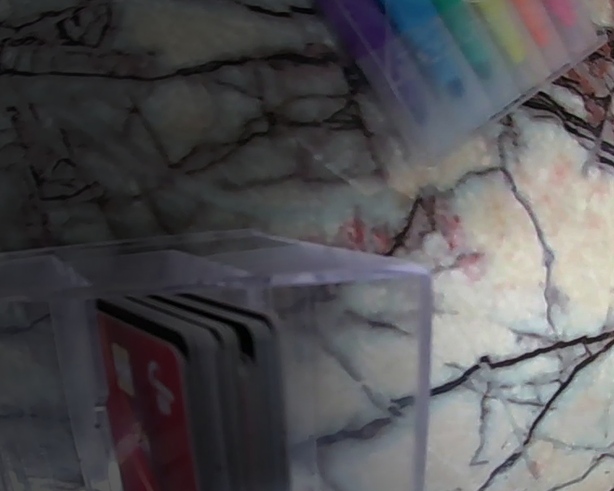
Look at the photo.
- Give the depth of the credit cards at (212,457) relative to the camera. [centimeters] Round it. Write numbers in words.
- nine centimetres
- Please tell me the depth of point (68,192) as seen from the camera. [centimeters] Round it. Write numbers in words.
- fourteen centimetres
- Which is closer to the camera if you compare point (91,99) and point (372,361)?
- point (91,99)
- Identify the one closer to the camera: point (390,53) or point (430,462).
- point (390,53)
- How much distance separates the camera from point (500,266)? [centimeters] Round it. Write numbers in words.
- eighteen centimetres
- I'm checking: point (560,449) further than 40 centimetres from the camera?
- no
